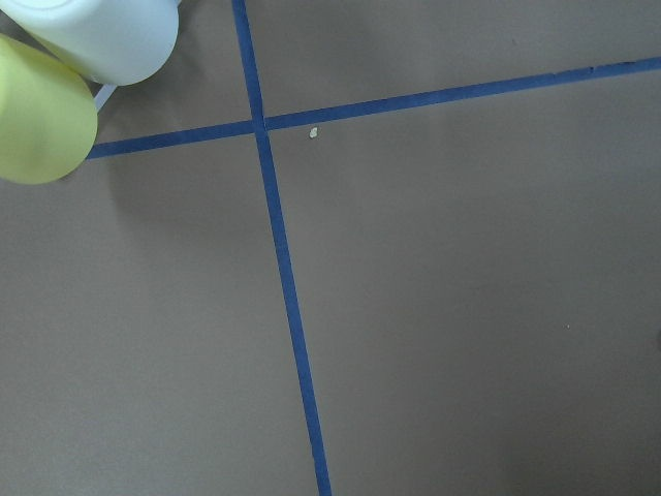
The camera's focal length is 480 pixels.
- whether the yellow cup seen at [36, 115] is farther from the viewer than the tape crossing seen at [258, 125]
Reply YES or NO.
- NO
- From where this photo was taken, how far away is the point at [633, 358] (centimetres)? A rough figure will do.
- 40 cm or so.
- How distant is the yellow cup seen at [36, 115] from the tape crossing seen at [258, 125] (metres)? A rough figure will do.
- Somewhere around 0.16 m.
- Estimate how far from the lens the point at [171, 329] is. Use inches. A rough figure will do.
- 15 in from the camera.
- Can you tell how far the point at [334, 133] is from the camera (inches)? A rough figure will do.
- Depth: 15 in.
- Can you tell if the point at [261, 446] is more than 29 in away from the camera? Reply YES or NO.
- NO
